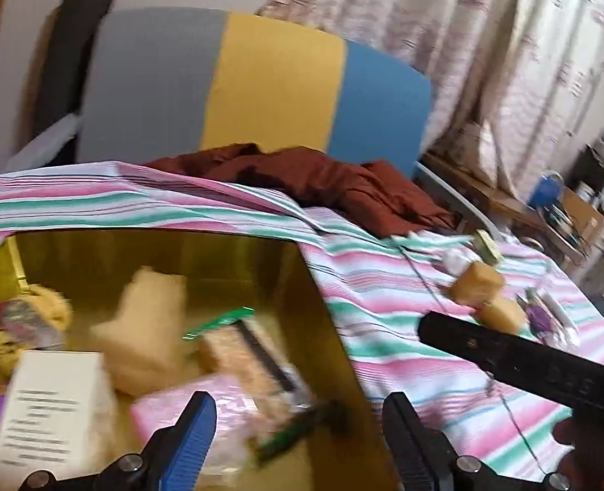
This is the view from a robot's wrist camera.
(1) How far is it from the surface at [255, 237] over to the surface at [562, 390]?
A. 248 mm
B. 524 mm
C. 1106 mm
D. 118 mm
Solution: A
(2) Compute the depth of the surface at [562, 390] in camera coordinates.
A. 150 mm
B. 86 mm
Solution: B
(3) Is the surface at [508, 123] at less than 600 mm from the camera?
A. Yes
B. No
Solution: B
